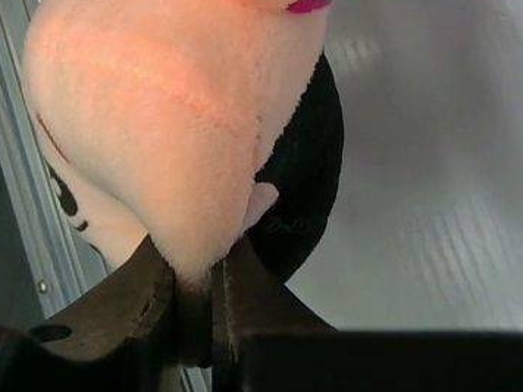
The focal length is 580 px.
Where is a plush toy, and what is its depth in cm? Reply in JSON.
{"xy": [184, 100], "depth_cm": 11.3}
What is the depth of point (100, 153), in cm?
12.4
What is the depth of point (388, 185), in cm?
25.8
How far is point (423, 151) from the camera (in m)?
0.248
